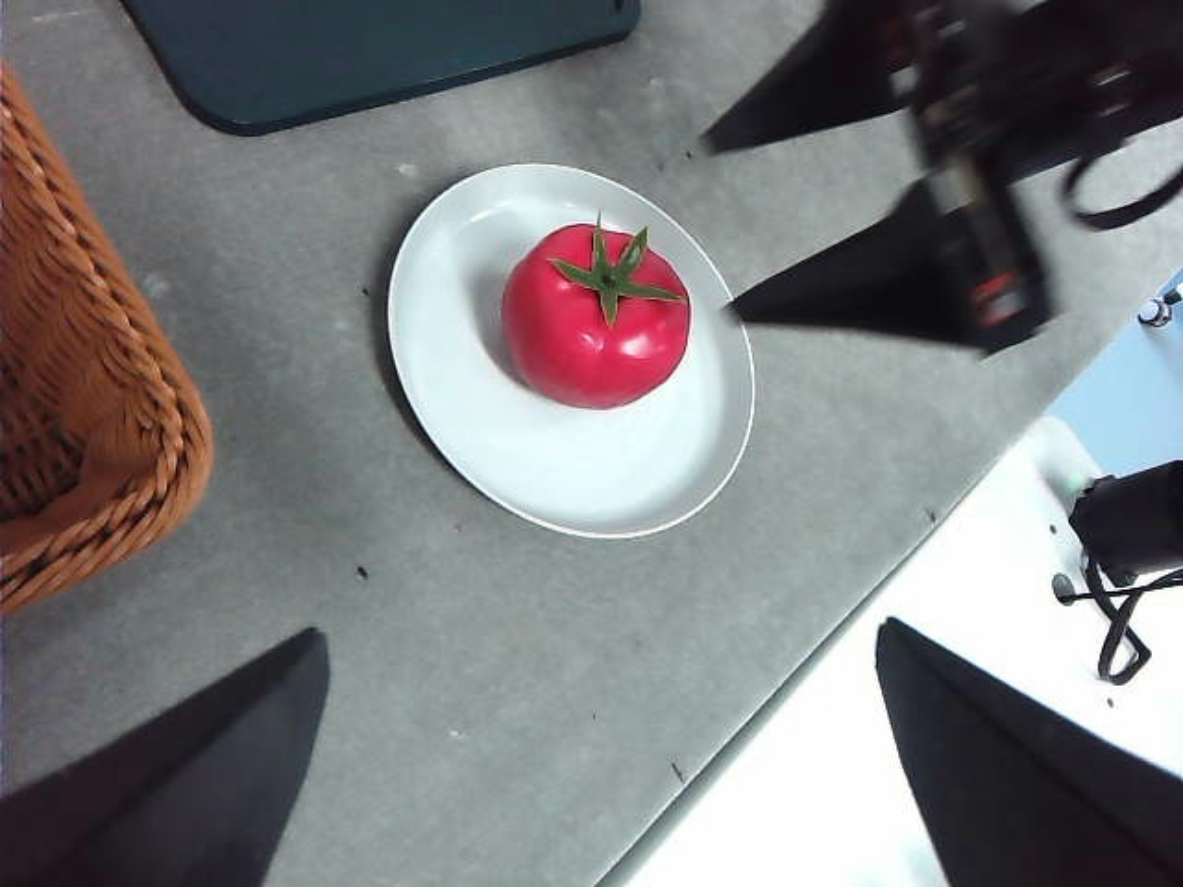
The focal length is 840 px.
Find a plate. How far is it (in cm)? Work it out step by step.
Position in the image: (621, 472)
Endpoints: (427, 207), (714, 494)
Size in pixels = sqrt((714 - 427)^2 + (494 - 207)^2) = 406 px
Real size ≈ 18.7 cm
Depth = focal length * real size / size in pixels = 840 * 18.7 / 406 = 38.7 cm
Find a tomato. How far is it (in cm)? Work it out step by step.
Position in the image: (594, 305)
Endpoints: (501, 315), (688, 315)
Size in pixels = 688 - 501 = 187 px
Real size ≈ 8.2 cm
Depth = focal length * real size / size in pixels = 840 * 8.2 / 187 = 36.8 cm
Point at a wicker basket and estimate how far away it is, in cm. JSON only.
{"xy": [104, 425], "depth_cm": 27.5}
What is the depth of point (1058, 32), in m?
0.234
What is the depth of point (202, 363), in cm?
32.8
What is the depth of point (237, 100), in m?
0.363
